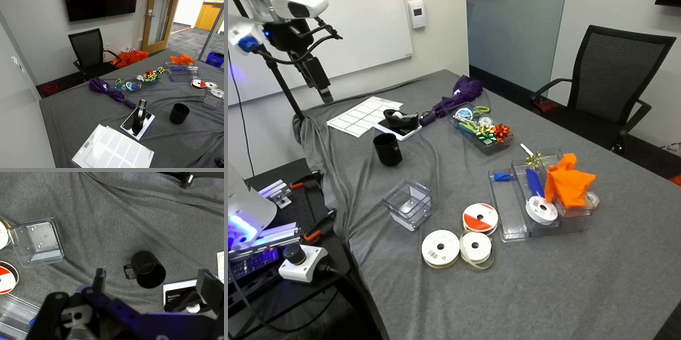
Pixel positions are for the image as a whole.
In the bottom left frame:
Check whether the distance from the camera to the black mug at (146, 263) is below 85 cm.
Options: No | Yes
Yes
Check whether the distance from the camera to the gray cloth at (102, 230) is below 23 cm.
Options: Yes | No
No
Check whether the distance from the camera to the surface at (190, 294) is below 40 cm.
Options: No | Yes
No
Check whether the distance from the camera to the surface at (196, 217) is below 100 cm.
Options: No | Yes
Yes
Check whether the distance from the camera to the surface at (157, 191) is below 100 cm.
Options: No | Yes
Yes
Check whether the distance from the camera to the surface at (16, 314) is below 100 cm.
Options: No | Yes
Yes
